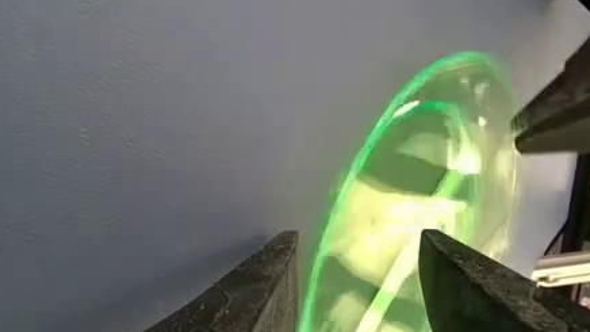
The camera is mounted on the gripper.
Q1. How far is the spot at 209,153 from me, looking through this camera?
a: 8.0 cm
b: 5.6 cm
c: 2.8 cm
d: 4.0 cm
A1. a

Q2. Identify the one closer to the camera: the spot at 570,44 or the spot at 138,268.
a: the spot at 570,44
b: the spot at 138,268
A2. b

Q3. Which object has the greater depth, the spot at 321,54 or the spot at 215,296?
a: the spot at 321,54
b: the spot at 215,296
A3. a

